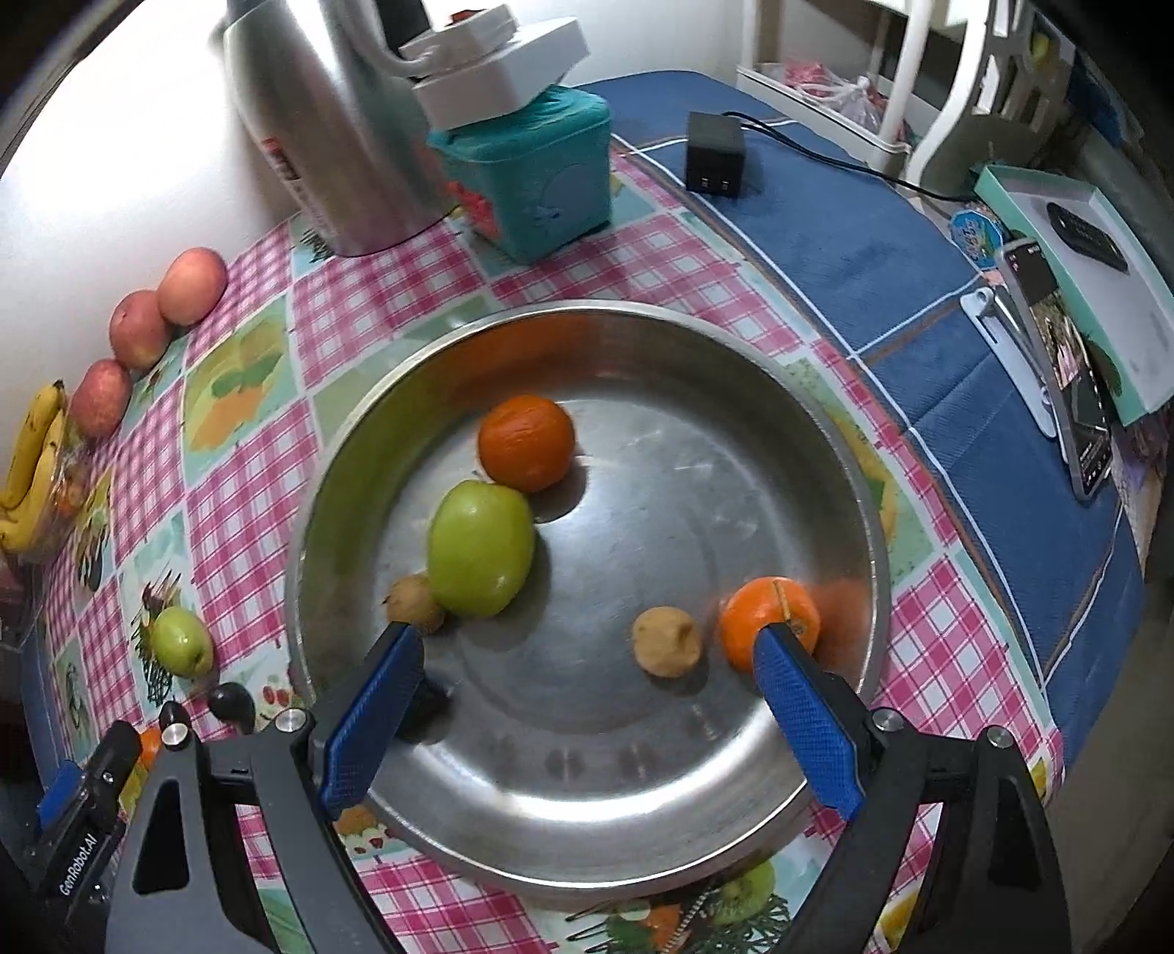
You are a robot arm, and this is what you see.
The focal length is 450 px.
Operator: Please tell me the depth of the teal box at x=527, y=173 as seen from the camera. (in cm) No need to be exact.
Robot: about 17cm
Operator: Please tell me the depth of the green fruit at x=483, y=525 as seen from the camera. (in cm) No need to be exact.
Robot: about 15cm
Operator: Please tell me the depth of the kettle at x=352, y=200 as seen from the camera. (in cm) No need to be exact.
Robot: about 21cm
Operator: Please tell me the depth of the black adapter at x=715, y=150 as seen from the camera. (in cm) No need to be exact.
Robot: about 21cm
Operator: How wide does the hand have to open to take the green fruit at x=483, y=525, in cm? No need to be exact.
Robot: about 4cm
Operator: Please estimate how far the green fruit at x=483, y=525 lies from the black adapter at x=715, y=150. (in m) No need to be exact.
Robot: about 0.26m
